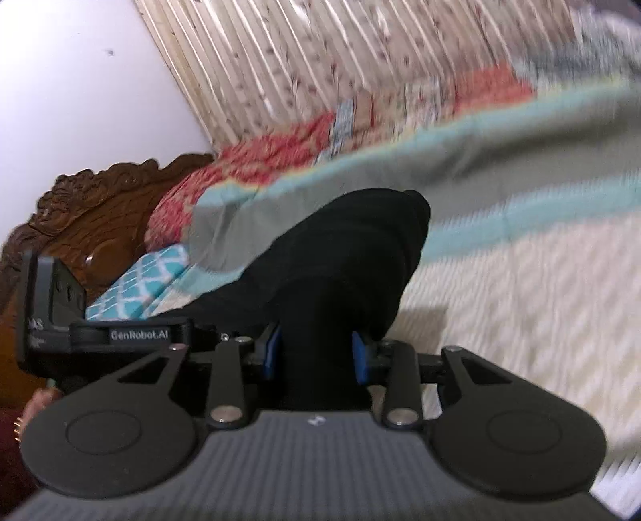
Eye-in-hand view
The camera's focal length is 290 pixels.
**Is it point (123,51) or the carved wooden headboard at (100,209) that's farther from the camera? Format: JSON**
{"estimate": "point (123,51)"}

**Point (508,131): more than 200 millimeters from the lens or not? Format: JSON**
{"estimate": true}

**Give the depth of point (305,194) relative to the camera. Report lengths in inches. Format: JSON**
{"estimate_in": 29.7}

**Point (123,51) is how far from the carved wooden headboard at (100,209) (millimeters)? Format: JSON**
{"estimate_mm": 902}

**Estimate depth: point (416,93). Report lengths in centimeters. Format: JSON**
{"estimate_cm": 84.1}

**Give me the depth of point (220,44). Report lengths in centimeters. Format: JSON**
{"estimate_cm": 113.4}

